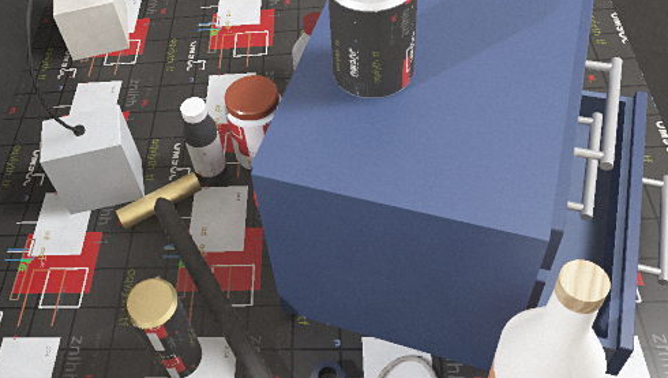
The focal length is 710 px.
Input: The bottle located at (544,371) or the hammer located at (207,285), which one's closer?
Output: The bottle
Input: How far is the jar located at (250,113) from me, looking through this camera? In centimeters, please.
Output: 83.5 cm
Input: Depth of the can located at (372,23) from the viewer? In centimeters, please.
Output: 57.0 cm
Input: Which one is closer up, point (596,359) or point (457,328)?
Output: Point (596,359)
